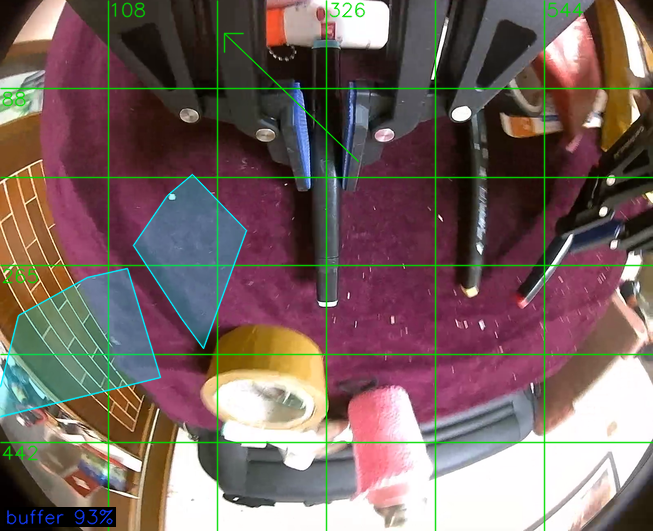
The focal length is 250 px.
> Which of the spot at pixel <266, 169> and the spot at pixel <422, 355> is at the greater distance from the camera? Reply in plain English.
Of the two, the spot at pixel <266, 169> and the spot at pixel <422, 355>, the farther is the spot at pixel <422, 355>.
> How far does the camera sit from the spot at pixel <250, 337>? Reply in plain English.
The spot at pixel <250, 337> lies at roughly 183 mm from the camera.
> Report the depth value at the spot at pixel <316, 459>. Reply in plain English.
Along the camera's viewing axis, the spot at pixel <316, 459> is 842 mm out.
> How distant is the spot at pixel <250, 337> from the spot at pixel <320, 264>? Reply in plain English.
A straight line from the spot at pixel <320, 264> to the spot at pixel <250, 337> would be 99 mm long.
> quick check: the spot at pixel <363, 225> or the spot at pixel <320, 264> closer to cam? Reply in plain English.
Comparing the spot at pixel <363, 225> with the spot at pixel <320, 264>, the nearer to the camera is the spot at pixel <320, 264>.
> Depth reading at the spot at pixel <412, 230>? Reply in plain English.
The camera sees the spot at pixel <412, 230> at a depth of 164 mm.
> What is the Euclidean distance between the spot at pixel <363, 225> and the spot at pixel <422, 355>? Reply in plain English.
The vector from the spot at pixel <363, 225> to the spot at pixel <422, 355> has a length of 169 mm.
